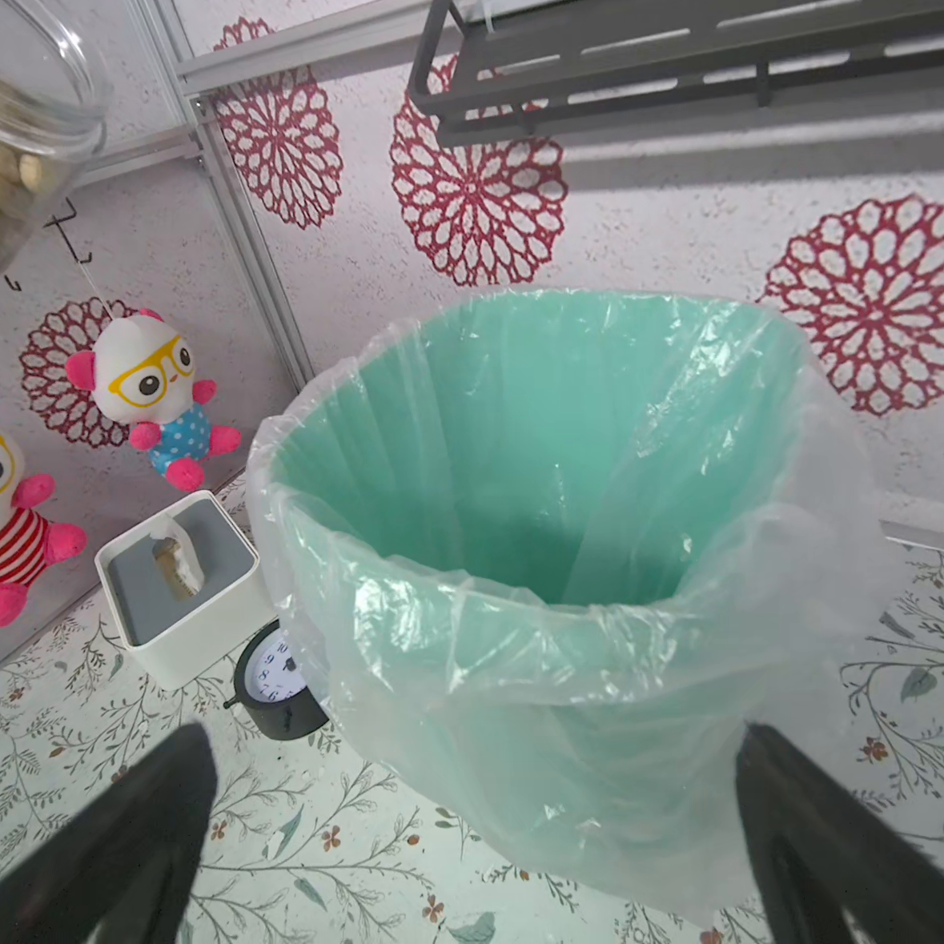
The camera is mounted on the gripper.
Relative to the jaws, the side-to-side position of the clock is 167 millimetres to the left.
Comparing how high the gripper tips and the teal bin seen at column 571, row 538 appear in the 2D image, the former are lower.
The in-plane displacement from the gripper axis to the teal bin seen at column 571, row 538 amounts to 65 millimetres to the right and 135 millimetres down.
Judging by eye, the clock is 430 millimetres from the camera.
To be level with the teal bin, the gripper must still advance 258 millimetres.
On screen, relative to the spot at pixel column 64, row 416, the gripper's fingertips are lower.
